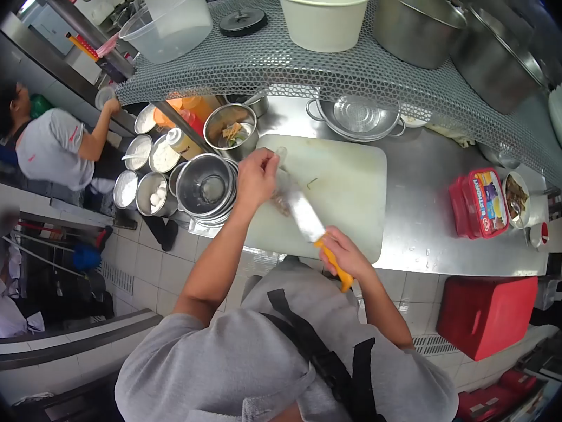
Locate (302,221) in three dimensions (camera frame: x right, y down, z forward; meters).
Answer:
(0.049, 0.024, 0.487)

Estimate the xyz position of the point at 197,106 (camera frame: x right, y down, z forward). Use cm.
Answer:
(-26.4, -32.9, 59.1)

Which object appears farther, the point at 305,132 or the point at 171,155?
the point at 305,132

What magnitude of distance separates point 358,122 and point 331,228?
348mm

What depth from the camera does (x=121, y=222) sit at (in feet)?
4.885

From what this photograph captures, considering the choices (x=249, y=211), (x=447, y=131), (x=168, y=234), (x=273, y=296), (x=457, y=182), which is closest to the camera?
(x=273, y=296)

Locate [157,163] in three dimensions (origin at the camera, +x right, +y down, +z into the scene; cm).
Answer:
(-44.8, -17.1, 68.4)

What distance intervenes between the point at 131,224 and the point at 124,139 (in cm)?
76.0

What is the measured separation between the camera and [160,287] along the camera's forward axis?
1.513 m

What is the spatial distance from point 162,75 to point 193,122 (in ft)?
1.146

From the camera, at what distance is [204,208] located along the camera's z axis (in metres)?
0.542

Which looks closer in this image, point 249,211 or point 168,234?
point 249,211

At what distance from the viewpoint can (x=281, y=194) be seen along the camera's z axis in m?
0.514

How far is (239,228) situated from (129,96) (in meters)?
0.312

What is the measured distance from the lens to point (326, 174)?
1.938 feet

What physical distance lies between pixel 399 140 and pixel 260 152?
20.04 inches

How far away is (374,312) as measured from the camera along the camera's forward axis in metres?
0.389

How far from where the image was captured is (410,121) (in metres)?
0.604

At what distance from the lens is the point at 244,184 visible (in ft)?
1.239

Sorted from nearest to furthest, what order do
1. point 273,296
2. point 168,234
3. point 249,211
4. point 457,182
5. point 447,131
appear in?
point 273,296
point 249,211
point 457,182
point 447,131
point 168,234

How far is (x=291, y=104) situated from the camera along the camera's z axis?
719 mm

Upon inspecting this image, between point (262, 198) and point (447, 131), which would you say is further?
point (447, 131)

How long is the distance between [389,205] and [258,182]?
0.426 m
